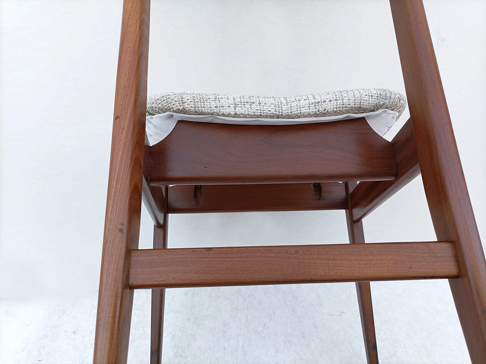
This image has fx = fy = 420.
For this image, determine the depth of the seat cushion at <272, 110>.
About 66.9 cm
